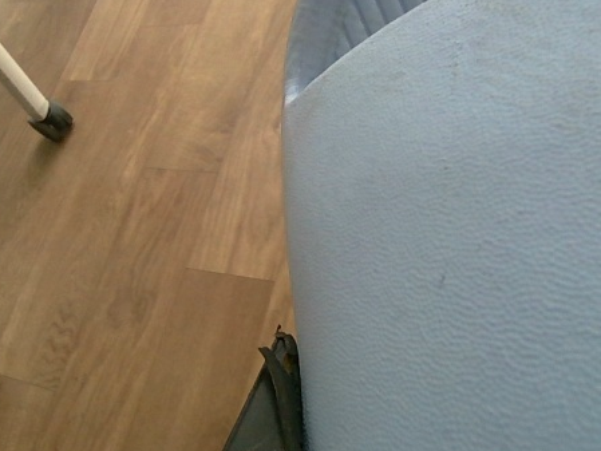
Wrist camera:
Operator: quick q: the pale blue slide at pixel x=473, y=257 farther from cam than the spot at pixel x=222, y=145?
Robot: nope
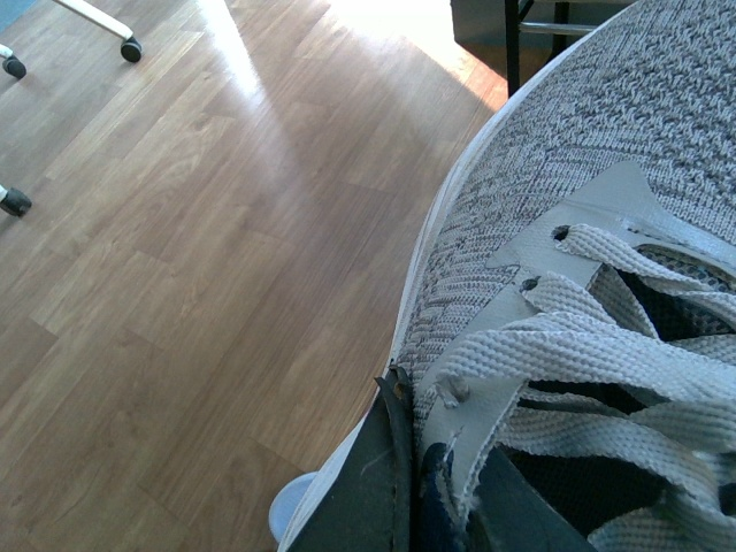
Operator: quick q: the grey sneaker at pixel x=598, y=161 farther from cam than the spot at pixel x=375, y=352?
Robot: nope
